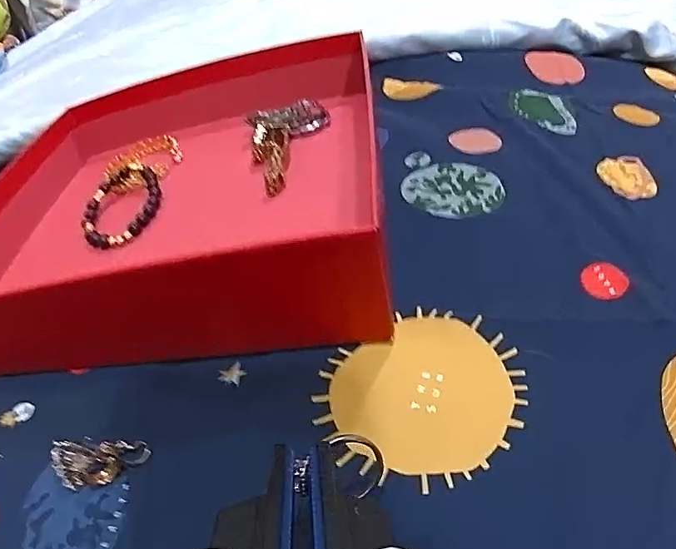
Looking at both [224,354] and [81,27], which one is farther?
[81,27]

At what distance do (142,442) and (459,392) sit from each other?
114 mm

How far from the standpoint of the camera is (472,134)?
29.0 cm

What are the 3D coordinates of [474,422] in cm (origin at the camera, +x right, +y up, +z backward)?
(4.4, -4.6, -15.6)

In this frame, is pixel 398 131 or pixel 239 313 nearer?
pixel 239 313

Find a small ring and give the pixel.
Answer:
(355, 462)

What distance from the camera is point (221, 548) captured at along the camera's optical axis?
0.079m

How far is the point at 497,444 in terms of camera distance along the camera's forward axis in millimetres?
148

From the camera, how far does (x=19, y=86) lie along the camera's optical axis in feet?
1.740

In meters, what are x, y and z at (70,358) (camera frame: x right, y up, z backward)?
(-0.114, -0.033, -0.197)

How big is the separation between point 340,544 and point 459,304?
0.415 feet

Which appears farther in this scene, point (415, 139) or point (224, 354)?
point (415, 139)

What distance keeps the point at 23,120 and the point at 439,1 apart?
0.412m

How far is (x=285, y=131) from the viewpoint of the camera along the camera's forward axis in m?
0.310

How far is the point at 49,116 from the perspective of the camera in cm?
40.7

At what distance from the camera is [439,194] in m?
0.249

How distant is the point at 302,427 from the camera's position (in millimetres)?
166

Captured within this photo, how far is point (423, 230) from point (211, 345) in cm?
10.5
